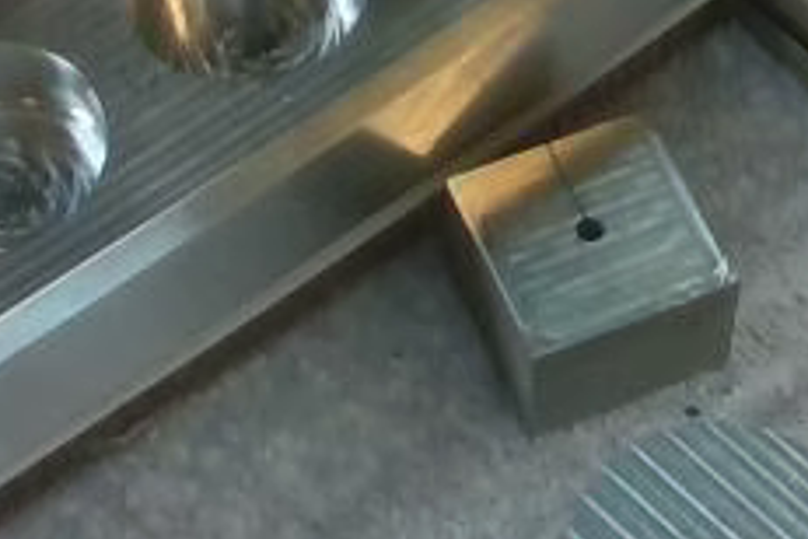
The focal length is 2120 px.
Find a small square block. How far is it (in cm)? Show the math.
Pixel: (603, 285)
Opposite edges: (548, 146), (644, 394)
Size in pixels = sqrt((644 - 548)**2 + (394 - 146)**2) = 266 px
True size ~ 4.7 cm
Depth = focal length * true size / size in pixels = 2120 * 4.7 / 266 = 37.5 cm
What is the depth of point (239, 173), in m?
0.34
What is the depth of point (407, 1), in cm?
35.5
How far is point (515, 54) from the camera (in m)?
0.37
